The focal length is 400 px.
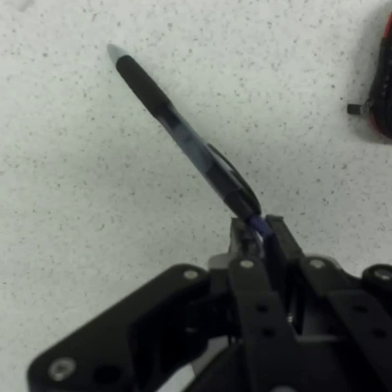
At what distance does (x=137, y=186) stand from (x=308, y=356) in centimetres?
18.2

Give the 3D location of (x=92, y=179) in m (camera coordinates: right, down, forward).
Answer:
(-0.067, -0.010, 0.255)

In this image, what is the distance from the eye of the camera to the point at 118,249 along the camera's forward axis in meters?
0.275

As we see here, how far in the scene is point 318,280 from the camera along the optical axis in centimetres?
11.9

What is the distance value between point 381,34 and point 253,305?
0.179 metres

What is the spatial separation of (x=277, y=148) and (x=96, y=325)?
17.0 centimetres

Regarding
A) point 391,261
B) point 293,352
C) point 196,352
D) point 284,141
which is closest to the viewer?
point 293,352

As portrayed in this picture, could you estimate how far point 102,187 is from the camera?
25.7 centimetres

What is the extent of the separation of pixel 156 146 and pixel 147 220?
5.1 cm

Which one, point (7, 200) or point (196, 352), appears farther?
point (7, 200)

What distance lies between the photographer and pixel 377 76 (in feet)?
0.678

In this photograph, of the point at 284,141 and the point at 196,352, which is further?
the point at 284,141

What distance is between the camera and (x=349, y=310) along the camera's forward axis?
0.098 m

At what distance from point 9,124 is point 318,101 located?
0.186m

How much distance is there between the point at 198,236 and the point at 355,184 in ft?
0.338

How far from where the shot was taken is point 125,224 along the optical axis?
26.6 cm

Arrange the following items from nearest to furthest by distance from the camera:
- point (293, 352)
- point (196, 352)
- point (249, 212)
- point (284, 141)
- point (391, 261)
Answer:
point (293, 352) → point (196, 352) → point (249, 212) → point (284, 141) → point (391, 261)

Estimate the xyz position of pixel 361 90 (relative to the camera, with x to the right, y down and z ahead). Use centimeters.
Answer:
(9.1, -5.8, 22.4)

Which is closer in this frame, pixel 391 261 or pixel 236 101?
pixel 236 101

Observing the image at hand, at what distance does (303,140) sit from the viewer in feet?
0.776

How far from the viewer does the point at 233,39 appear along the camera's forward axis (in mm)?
218

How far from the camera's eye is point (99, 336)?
0.094m

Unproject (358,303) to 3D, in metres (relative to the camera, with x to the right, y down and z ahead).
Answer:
(0.040, 0.027, 0.101)
